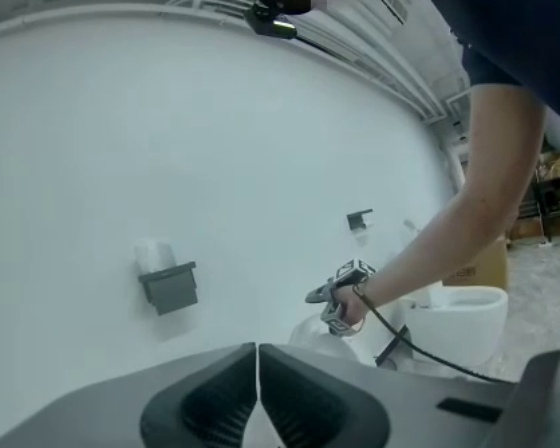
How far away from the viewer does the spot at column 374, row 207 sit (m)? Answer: 1.417 metres
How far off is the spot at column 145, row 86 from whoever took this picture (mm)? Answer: 704 millimetres
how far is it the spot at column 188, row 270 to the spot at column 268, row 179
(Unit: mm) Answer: 571 millimetres
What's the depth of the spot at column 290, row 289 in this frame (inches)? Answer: 35.9 inches
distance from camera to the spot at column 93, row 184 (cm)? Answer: 54.4 centimetres
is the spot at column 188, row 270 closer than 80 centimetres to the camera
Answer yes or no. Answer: yes
